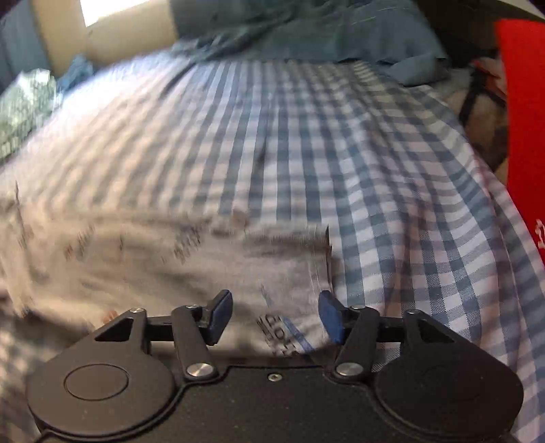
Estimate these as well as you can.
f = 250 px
- what's the real distance the point at <134, 422> to the checked sheet located at <340, 143>
[A] 515 mm
[B] 334 mm
[C] 793 mm
[D] 1222 mm
- B
- distance camera the checked sheet located at <340, 143>
[A] 475 mm
[B] 308 mm
- B
- Can you estimate how far the point at <474, 221> is from the point at <450, 214>?
[A] 23 mm
[B] 16 mm
[C] 33 mm
[D] 11 mm
- C
- How far does the camera sit from the point at <309, 292>?
[A] 196 mm
[B] 294 mm
[C] 87 mm
[D] 131 mm
- A
- Roughly how far is the point at <309, 292> from the point at <96, 189> in the actual scene?
[A] 435 mm
[B] 308 mm
- B
- Determine whether the point at <344, 55> is located at a distance greater than 400 mm from the camera.
[A] Yes
[B] No
- A
